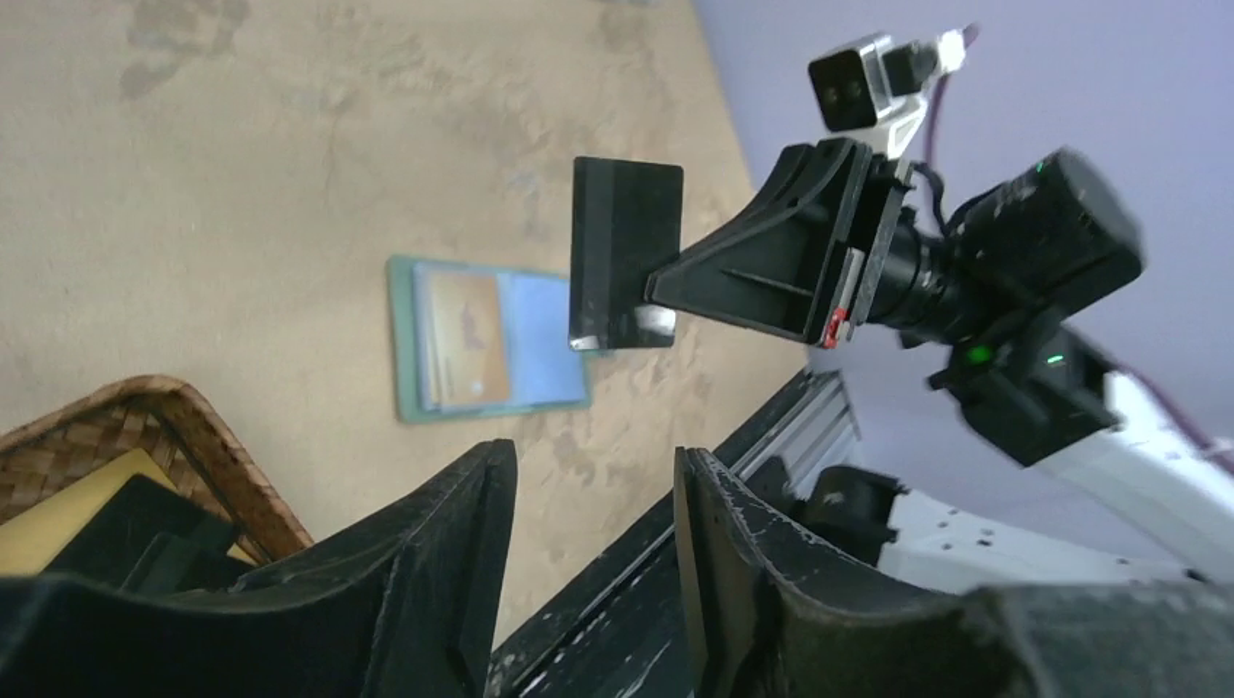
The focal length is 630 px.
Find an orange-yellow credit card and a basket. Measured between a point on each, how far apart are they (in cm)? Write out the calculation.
Orange-yellow credit card: at (469, 370), depth ≈ 41.1 cm
Basket: at (147, 413), depth ≈ 28.9 cm
Offset in the image plane ≈ 12.1 cm
Depth offset = 41.1 - 28.9 = 12.2 cm
Distance = sqrt(offset in the image plane^2 + depth offset^2) = sqrt(12.1^2 + 12.2^2) = 17.2 cm
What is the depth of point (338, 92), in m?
0.385
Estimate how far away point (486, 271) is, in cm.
44.1
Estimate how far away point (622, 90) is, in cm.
59.1
